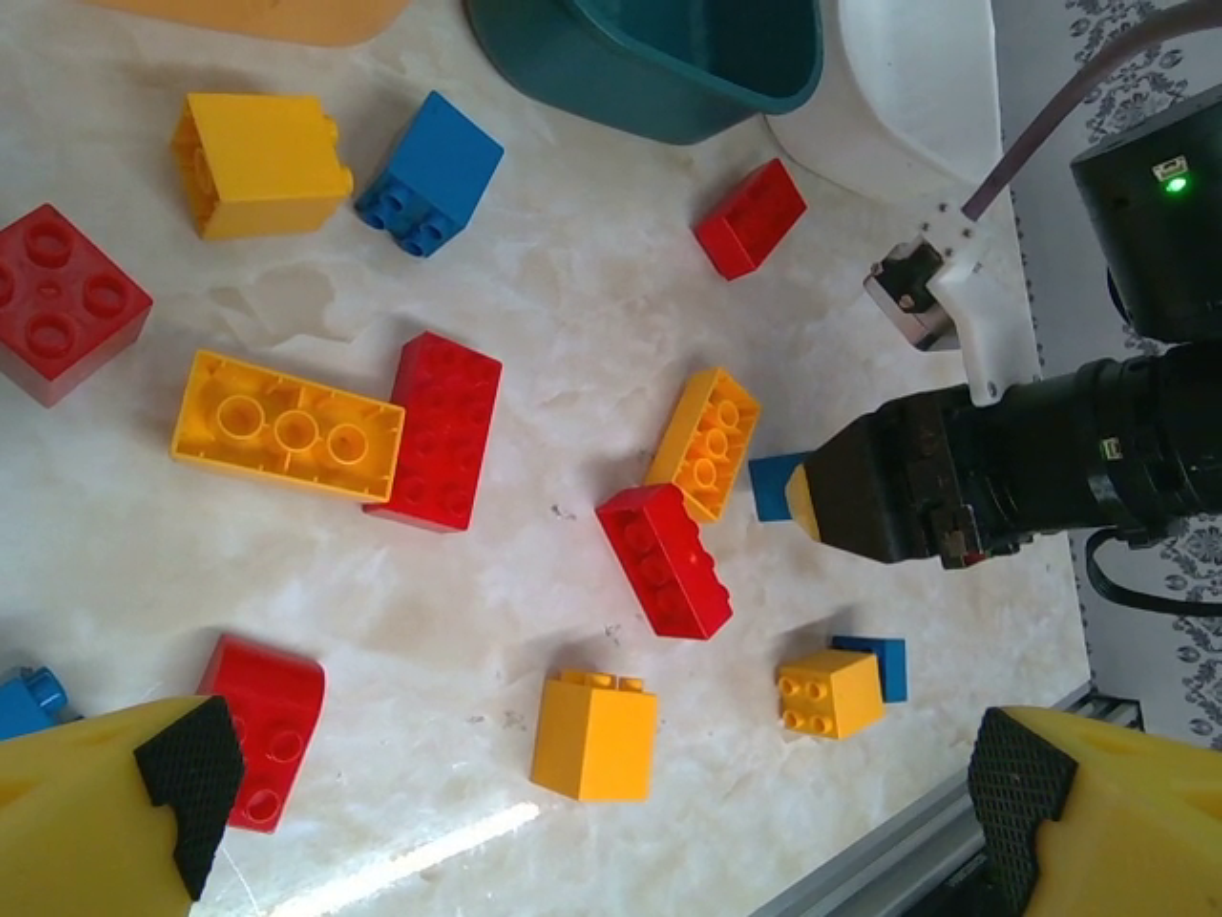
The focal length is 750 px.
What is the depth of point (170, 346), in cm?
22.6
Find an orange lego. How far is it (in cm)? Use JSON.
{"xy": [829, 688], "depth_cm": 34.7}
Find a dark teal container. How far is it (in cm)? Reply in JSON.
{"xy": [673, 71], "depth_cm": 28.1}
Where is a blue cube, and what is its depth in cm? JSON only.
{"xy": [422, 199], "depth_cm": 25.0}
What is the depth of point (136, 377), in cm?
22.0
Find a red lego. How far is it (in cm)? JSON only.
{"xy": [73, 310], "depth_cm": 18.1}
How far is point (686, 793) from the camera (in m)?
0.328
